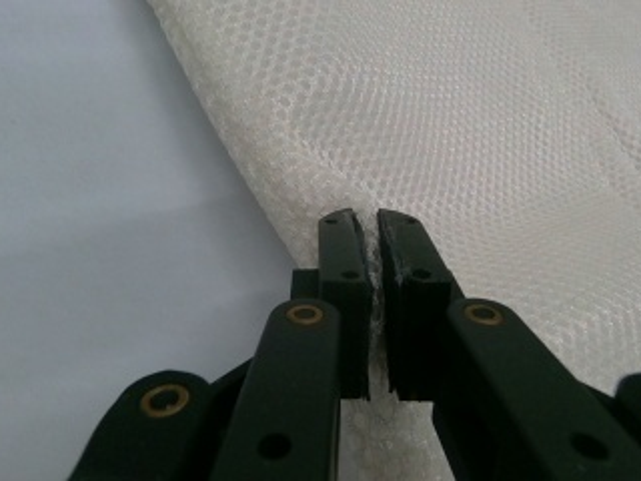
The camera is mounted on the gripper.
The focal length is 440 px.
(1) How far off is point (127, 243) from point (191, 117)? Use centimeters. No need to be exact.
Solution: approximately 5 cm
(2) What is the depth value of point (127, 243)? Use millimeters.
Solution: approximately 125 mm
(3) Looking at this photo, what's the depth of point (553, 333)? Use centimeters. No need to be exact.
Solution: approximately 16 cm
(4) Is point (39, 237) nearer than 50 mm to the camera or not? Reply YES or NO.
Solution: NO
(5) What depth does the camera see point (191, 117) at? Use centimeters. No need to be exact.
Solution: approximately 14 cm
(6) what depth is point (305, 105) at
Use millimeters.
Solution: approximately 149 mm
